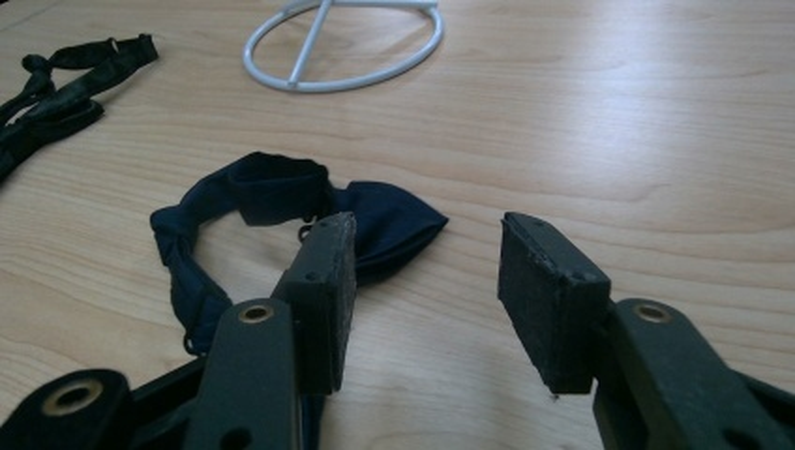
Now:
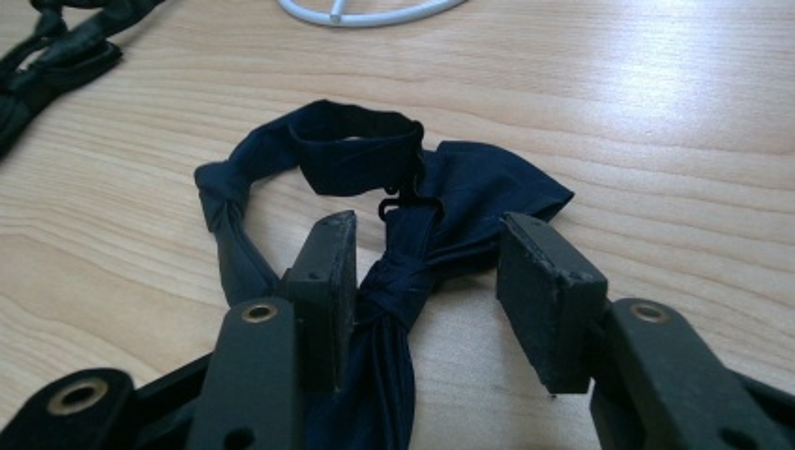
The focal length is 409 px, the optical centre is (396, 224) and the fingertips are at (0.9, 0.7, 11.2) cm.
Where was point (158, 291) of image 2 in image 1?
[121, 316]
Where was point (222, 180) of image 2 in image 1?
[173, 221]
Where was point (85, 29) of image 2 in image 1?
[71, 88]
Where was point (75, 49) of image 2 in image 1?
[61, 106]
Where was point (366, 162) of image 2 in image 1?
[284, 197]
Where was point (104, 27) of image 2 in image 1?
[88, 87]
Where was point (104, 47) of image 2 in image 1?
[87, 105]
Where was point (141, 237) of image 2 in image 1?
[109, 269]
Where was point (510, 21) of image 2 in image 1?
[440, 90]
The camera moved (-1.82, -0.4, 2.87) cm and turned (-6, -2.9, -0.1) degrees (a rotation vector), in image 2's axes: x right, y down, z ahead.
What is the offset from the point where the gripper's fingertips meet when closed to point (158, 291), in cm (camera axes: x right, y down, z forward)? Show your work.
In image 1: (121, 316)
Lens distortion: small
With the camera's turn undone = (121, 316) rotated by (6, 2.9, 0.1) degrees = (154, 269)
Shift in y = 269 - 291 = -22 px
Pixels from centre = 269 - 224 = 45 px
Depth = (focal length · move down - pixels from centre · move ahead) / shift = (409 · (-0.4) - 45 · 2.87) / (-22) = (-163.6 - 129.15) / (-22) = -292.75 / (-22) = 13.3 cm
Right of the camera = (x - centre x) · depth / focal length = (158 - 396) · 13.3 / 409 = -7.7 cm
Down from the camera = (y - centre y) · depth / focal length = (291 - 224) · 13.3 / 409 = 2.2 cm
Offset = (right, down, depth) - fingertips = (-7.7, 2.2, 13.3) - (0.9, 0.7, 11.2) = (-8.6, 1.5, 2.1) cm
If I closed now, would that point be between the fingertips? no
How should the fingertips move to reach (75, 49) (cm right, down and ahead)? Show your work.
In image 1: (61, 106)
Lens distortion: small
With the camera's turn undone = (61, 106) rotated by (6, 2.9, 0.1) degrees = (83, 63)
Shift in y = 63 - 49 = 14 px
Pixels from centre = 63 - 224 = -161 px
Depth = (focal length · move down - pixels from centre · move ahead) / shift = (409 · (-0.4) - (-161) · 2.87) / 14 = (-163.6 - (-462.07)) / 14 = 298.47 / 14 = 21.3 cm
Right of the camera ≈ -16.9 cm
Down from the camera ≈ -9.2 cm
Offset = (right, down, depth) - fingertips = (-16.9, -9.2, 21.3) - (0.9, 0.7, 11.2) = (-17.8, -9.9, 10.1) cm
If I closed now, would that point be between the fingertips? no
